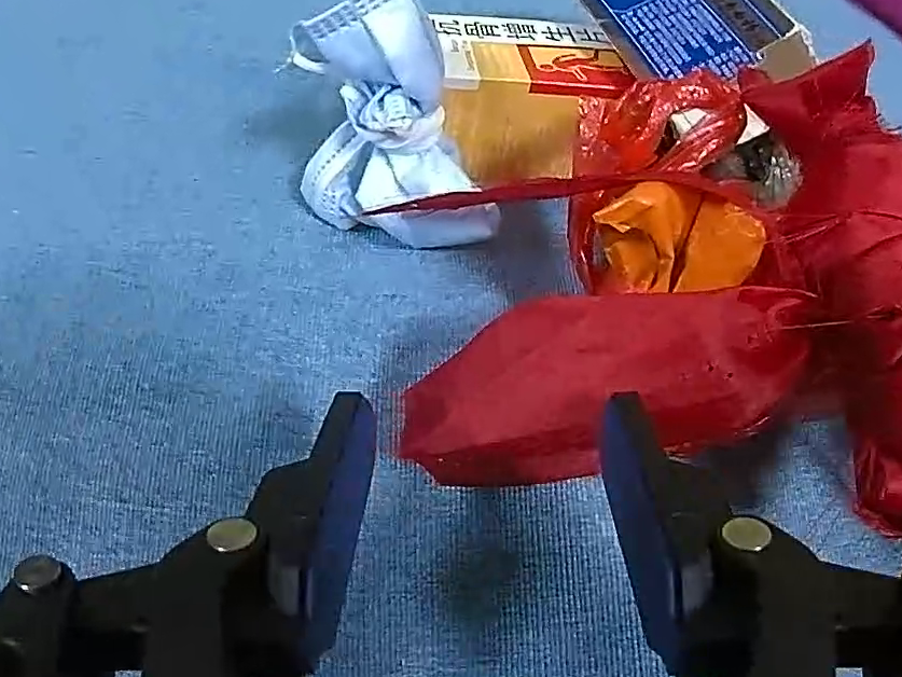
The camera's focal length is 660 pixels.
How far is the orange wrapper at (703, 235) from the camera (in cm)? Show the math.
Physical size ≈ 3.8 cm
Endpoints: (594, 239), (766, 234)
Size in the image = sqrt((766 - 594)^2 + (239 - 234)^2) = 172 px
Distance from the camera = focal length * physical size / size in the image = 660 * 3.8 / 172 = 14.6 cm
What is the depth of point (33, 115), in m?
0.216
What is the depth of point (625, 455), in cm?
10.3
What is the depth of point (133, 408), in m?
0.151
